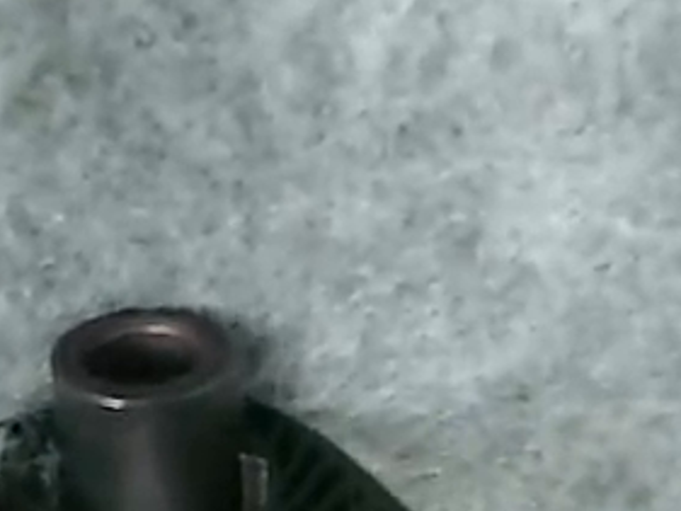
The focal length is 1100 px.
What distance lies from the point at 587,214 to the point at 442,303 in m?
0.02

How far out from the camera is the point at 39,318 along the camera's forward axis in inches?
4.24

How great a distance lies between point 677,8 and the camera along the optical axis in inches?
4.05

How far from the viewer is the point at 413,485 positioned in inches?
4.89

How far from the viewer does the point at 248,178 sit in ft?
0.34

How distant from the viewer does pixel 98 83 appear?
0.10 m

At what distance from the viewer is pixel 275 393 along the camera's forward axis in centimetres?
11.6

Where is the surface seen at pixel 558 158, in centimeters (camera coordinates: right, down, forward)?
(2.0, -0.9, 10.9)

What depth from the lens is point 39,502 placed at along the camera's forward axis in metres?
0.11

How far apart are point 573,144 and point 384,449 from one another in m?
0.04

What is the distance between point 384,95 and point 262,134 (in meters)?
0.01

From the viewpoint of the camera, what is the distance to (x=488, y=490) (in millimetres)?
126

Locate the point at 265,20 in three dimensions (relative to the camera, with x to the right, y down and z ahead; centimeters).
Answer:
(-0.7, -2.1, 9.8)

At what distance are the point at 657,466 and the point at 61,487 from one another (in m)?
0.07

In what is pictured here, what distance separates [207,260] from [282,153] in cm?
1.3

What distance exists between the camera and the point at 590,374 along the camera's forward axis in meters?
0.12

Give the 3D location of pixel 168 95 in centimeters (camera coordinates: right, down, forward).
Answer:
(-1.6, -1.5, 9.9)
